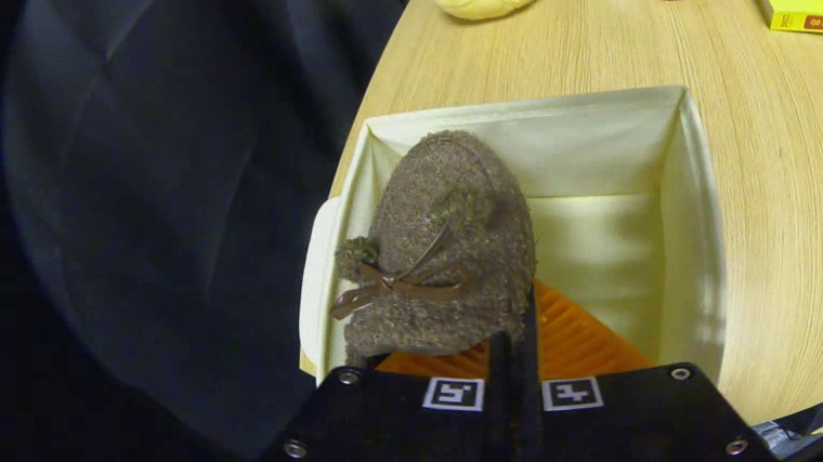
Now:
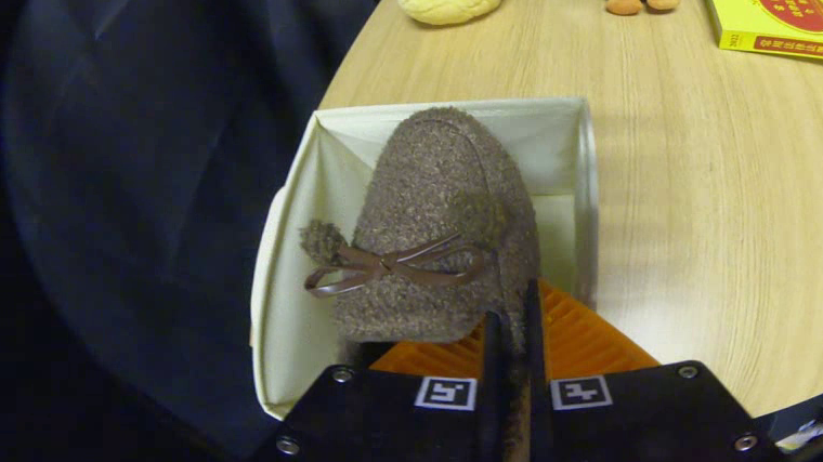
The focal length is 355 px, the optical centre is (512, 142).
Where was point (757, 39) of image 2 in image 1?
[807, 18]
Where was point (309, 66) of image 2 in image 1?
[339, 73]
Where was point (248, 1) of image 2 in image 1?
[268, 11]
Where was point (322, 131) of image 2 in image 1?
[374, 140]
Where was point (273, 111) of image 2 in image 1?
[305, 123]
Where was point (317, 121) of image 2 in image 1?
[369, 130]
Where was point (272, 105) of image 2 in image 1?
[304, 117]
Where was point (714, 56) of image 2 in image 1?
[767, 38]
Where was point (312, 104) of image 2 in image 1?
[349, 112]
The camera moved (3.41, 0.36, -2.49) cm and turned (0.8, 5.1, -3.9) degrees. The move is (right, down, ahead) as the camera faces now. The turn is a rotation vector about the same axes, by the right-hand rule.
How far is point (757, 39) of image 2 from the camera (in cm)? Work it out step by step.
Match in image 1: (807, 18)
Lens distortion: too large to triangulate
Depth ≈ 37.4 cm
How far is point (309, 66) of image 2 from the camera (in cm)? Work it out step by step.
Match in image 1: (339, 73)
Lens distortion: too large to triangulate
Depth ≈ 86.4 cm
